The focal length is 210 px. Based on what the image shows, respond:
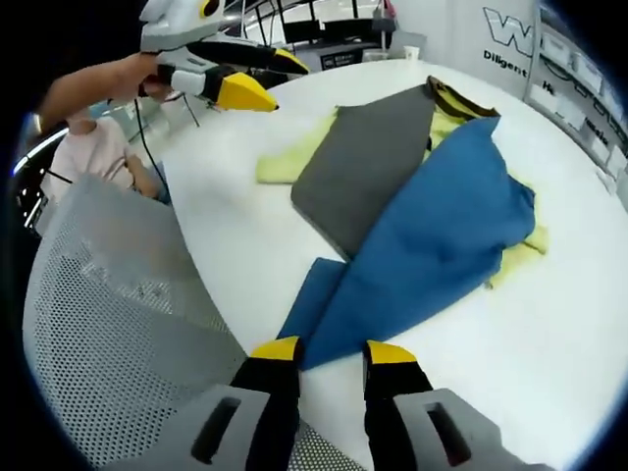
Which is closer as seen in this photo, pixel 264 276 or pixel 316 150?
pixel 264 276

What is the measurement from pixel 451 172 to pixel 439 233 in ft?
0.243

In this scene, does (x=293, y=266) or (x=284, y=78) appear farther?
(x=284, y=78)

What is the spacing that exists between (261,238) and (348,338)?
110mm

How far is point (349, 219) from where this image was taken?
0.549 feet

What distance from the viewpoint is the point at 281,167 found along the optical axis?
8.67 inches

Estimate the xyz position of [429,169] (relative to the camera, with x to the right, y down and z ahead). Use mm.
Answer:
(94, -70, 163)

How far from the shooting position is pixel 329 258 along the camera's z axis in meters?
0.158

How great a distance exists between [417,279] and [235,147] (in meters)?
0.305

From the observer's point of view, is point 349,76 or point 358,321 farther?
point 349,76

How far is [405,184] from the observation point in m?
0.162

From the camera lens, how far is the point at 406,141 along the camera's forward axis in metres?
0.198

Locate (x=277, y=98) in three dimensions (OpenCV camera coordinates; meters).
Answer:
(-0.112, -0.341, 0.382)

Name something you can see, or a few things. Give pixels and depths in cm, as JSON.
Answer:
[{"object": "garment", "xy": [422, 206], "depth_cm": 14.6}]

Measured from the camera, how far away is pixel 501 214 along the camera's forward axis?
0.134 m

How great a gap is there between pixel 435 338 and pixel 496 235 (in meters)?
0.094

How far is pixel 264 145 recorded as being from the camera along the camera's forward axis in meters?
0.262

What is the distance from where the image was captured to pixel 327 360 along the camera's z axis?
0.115m
